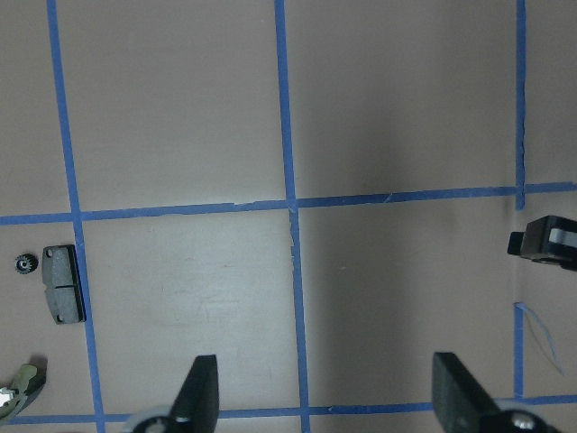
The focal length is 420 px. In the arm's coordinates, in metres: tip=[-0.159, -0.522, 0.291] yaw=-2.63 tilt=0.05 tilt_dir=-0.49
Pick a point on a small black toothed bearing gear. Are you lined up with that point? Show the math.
Small black toothed bearing gear: at (27, 262)
Going straight down, the gripper lands at: (312, 251)
Error right in the image ~ -0.317 m
Error up in the image ~ -0.005 m
Image right, in the arm's axes = (cos(yaw), sin(yaw)) = (cos(-2.63), sin(-2.63)) = (-0.872, -0.490)
Image up, in the arm's axes = (-sin(yaw), cos(yaw)) = (0.490, -0.872)
Move = error right * image right + error up * image up = -0.317 * (-0.872, -0.490) + (-0.005) * (0.490, -0.872) = (0.274, 0.160) m
Goal = tip + move = (-0.159, -0.522) + (0.274, 0.160) = (0.115, -0.362) m
Length of the move = sqrt(0.274**2 + 0.160**2) = 0.317 m
Lined up (within 0.02 m)? 0.317 >= 0.02, so no
